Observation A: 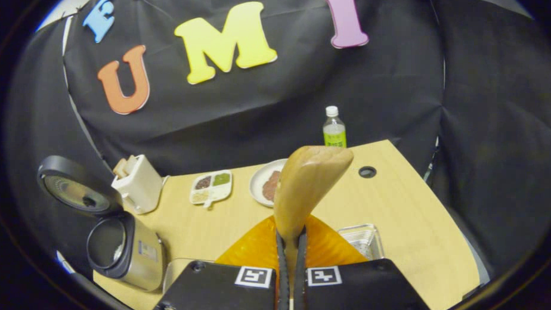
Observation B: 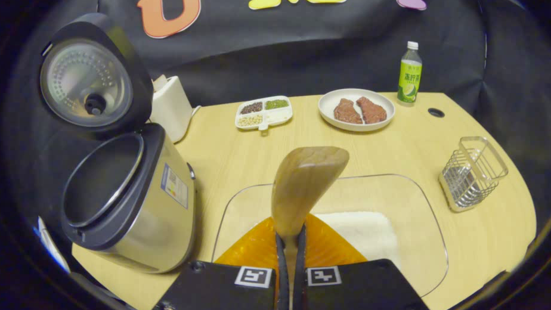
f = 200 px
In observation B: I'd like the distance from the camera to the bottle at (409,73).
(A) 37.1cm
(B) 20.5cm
A

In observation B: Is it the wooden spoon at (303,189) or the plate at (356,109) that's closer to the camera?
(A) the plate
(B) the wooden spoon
B

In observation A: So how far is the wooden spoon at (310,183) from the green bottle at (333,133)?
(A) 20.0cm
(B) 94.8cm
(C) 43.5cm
C

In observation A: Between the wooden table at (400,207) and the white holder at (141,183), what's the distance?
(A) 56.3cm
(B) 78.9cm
B

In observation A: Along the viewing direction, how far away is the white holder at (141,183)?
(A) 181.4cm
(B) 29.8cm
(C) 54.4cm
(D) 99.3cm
C

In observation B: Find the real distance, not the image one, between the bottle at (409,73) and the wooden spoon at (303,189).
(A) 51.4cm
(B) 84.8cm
A

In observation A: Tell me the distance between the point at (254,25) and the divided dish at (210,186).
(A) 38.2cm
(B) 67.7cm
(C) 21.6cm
B

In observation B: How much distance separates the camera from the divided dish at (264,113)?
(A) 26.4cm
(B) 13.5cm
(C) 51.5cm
C

